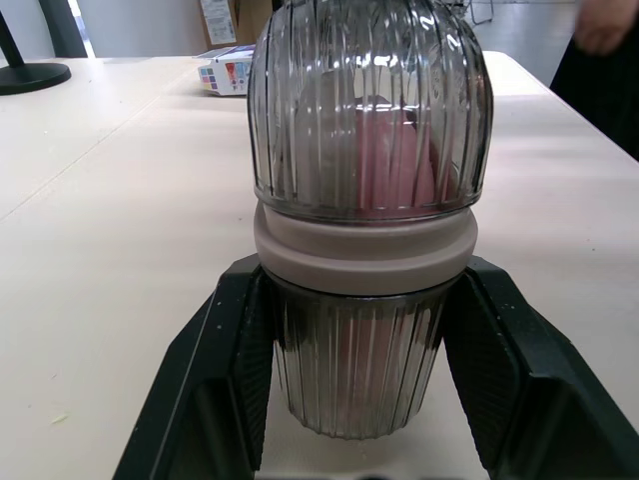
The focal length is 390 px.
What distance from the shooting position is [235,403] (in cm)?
6.1

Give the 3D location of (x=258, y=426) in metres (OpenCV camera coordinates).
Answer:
(-0.012, 0.034, 0.072)

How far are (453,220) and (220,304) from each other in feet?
0.140

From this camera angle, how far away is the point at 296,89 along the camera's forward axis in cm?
6.6

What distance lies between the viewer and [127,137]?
0.332 metres

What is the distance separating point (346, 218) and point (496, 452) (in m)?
0.048

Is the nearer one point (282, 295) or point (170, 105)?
point (282, 295)

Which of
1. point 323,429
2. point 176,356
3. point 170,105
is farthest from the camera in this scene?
point 170,105

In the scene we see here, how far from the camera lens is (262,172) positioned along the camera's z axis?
6.9 cm

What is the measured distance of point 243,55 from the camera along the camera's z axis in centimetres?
38.2

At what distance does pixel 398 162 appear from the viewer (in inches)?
2.44

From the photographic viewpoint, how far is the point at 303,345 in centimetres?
8.2

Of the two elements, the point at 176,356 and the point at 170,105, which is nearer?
the point at 176,356

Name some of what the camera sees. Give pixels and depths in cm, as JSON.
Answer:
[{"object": "pink soap bar", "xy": [385, 160], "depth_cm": 6.2}, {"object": "small printed carton", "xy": [229, 72], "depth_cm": 38.8}]

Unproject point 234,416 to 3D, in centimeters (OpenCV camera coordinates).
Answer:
(-1.4, 2.8, 6.3)

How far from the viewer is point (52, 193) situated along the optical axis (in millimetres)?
256

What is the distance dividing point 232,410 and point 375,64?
61mm

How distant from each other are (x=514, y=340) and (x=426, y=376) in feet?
0.121
